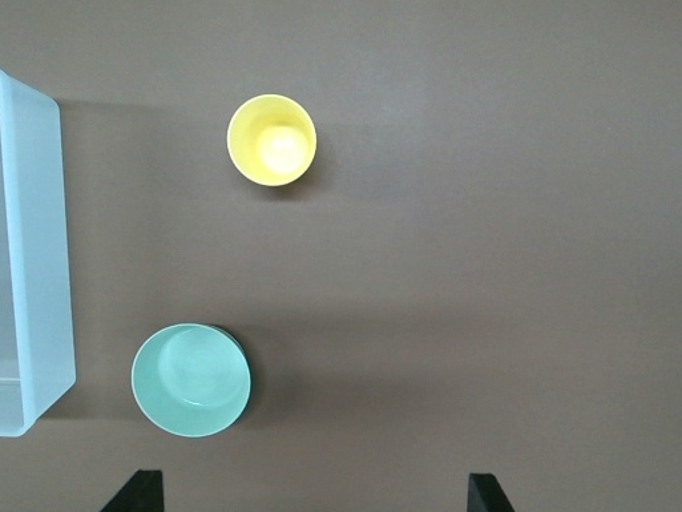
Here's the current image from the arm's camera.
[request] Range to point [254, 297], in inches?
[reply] Around 21.8 in.
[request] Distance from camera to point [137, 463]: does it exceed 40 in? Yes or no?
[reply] No.
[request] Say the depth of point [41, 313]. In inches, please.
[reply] Around 19.5 in.
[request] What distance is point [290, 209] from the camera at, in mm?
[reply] Around 542 mm.
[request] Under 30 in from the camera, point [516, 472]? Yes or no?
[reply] Yes.
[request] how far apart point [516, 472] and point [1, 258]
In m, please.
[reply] Around 0.617 m.
